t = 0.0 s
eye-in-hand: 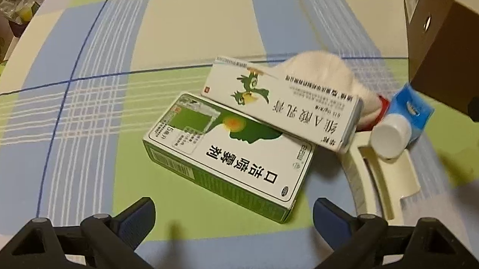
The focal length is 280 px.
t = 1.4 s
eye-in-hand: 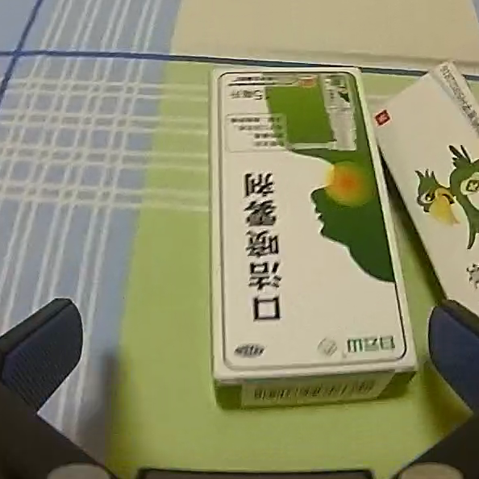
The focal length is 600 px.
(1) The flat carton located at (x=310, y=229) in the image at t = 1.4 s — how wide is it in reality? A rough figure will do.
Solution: 5 centimeters, roughly.
